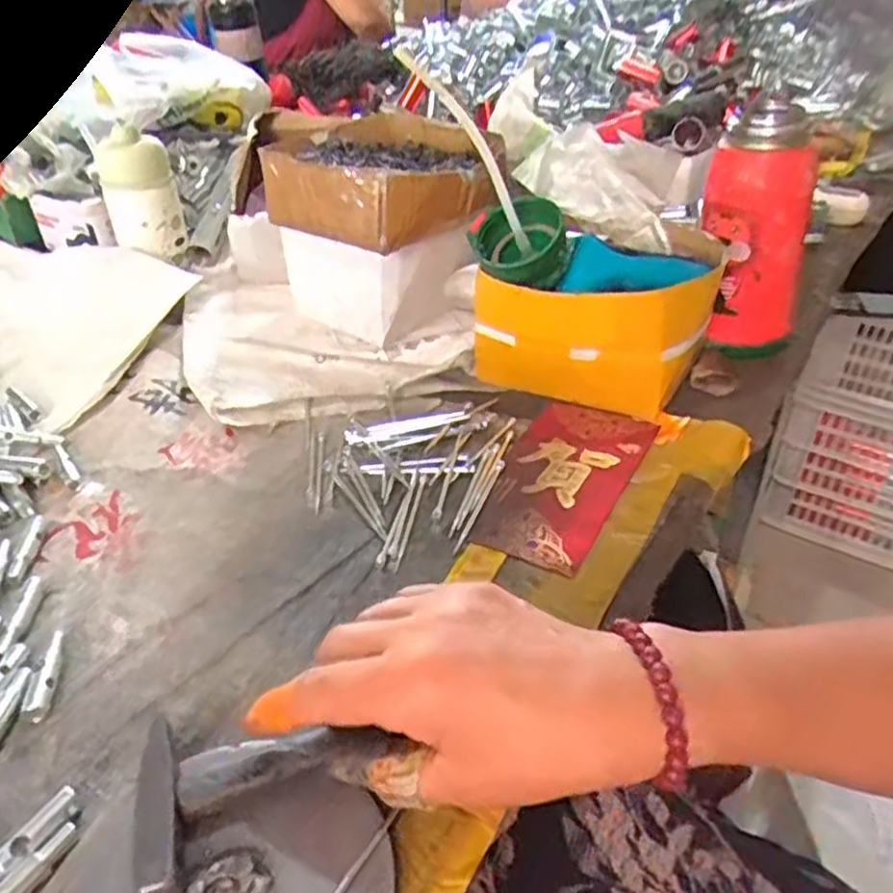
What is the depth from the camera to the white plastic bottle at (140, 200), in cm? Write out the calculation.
Edge pixels: (122, 124), (158, 258)
Real size across the line of sight: about 13.8 cm
Apparent size = sqrt((158 - 122)^2 + (258 - 124)^2) = 139 px
Focal length: about 740 px
Depth = focal length * real size / apparent size = 740 * 13.8 / 139 = 73.5 cm
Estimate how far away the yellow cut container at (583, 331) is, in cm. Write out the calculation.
Edge pixels: (472, 305), (714, 303)
Real size across the line of sight: about 18.5 cm
Apparent size = sqrt((714 - 472)^2 + (305 - 303)^2) = 242 px
Depth = focal length * real size / apparent size = 740 * 18.5 / 242 = 56.6 cm
